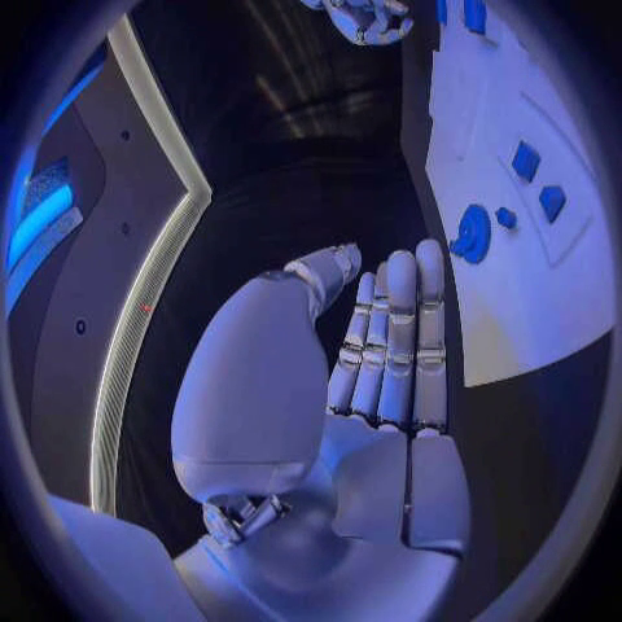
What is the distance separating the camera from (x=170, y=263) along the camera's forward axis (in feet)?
3.47

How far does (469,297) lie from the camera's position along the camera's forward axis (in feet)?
0.61

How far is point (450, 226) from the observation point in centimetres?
23.2

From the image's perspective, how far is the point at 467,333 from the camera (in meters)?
0.19

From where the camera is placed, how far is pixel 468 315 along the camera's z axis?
0.19 m

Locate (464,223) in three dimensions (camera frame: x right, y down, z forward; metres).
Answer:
(0.188, -0.087, 0.163)

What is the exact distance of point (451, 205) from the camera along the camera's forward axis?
0.22m

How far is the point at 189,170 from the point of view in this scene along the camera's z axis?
1.32m

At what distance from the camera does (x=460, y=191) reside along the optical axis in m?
0.18

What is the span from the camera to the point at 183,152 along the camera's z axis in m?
1.30
